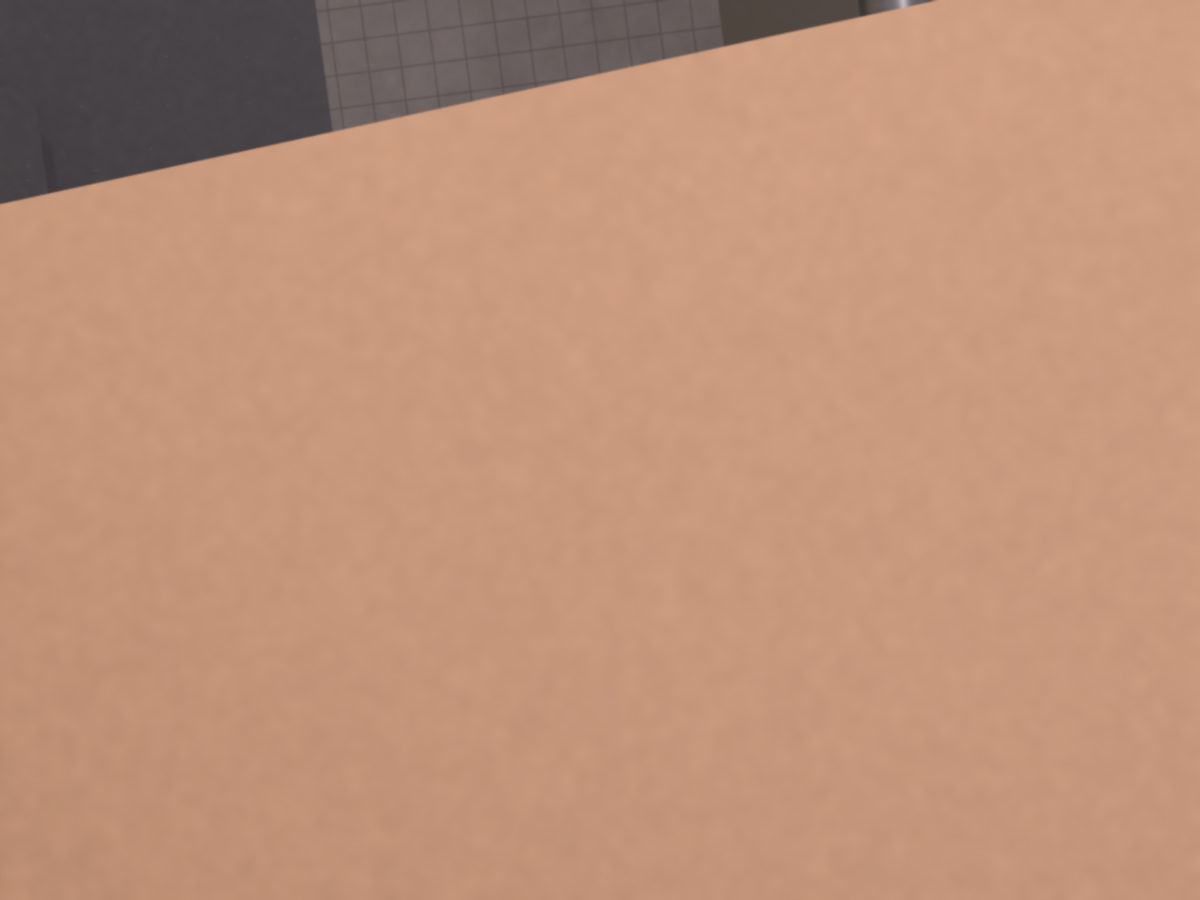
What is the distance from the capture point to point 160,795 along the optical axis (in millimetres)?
802

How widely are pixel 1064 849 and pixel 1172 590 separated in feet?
0.23

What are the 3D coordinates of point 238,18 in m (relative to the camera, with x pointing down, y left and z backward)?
(-0.289, 0.242, -1.603)

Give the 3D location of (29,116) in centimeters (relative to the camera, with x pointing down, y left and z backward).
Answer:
(-19.9, 34.0, -142.9)

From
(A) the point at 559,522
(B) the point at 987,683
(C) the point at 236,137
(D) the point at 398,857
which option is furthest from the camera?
(C) the point at 236,137

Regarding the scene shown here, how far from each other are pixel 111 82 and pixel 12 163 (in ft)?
0.40

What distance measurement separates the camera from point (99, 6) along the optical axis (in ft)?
4.95

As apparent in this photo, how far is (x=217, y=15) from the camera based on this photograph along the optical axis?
1588mm

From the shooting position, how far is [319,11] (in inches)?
151.39

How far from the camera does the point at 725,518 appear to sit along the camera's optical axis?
61.8 cm

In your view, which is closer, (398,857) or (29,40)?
(398,857)

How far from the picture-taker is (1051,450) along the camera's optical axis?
21.60 inches

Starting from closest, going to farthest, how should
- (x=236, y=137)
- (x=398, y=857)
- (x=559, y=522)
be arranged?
(x=559, y=522) → (x=398, y=857) → (x=236, y=137)

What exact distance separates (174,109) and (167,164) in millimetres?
37

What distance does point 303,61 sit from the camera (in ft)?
5.41

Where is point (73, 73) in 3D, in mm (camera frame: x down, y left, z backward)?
(-234, 328, -1490)

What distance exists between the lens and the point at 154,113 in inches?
60.63

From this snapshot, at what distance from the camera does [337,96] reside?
3.85 metres

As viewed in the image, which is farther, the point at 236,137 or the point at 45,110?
the point at 236,137

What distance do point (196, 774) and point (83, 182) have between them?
0.78 m

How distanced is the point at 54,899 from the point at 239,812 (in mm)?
120

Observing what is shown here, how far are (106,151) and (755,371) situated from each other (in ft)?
3.22
